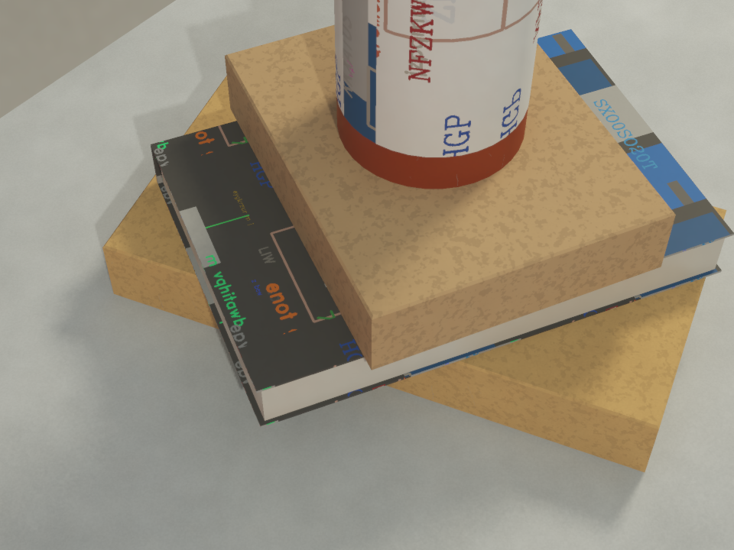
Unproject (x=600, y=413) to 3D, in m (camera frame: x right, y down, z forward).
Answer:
(0.079, 0.047, 0.429)

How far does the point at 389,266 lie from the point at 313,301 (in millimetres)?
39

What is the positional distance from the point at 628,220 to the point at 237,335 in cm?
13.5

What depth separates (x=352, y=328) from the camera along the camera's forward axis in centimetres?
41.5

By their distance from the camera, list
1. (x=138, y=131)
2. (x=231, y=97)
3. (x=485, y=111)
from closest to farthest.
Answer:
(x=485, y=111) → (x=231, y=97) → (x=138, y=131)

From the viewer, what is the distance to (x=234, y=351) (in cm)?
44.1

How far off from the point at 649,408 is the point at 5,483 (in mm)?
224

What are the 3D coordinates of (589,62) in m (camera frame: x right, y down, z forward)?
(0.089, -0.086, 0.508)

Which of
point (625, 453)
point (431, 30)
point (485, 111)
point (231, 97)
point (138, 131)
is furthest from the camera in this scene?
point (138, 131)

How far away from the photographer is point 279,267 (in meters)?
0.439

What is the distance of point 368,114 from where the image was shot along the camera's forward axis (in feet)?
1.343

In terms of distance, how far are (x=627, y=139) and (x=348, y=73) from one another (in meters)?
0.129

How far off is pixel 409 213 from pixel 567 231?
0.052m

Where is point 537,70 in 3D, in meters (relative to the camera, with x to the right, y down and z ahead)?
(0.063, -0.075, 0.462)

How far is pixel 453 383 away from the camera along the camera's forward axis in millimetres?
449

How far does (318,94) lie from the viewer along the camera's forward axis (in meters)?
0.454

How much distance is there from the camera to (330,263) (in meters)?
0.416

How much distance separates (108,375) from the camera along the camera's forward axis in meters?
0.471

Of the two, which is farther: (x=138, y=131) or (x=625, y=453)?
(x=138, y=131)

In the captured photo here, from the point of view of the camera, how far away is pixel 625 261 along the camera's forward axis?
426 mm

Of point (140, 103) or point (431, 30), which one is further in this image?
point (140, 103)

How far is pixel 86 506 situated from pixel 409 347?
0.127 meters

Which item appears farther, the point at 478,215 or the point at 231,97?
the point at 231,97
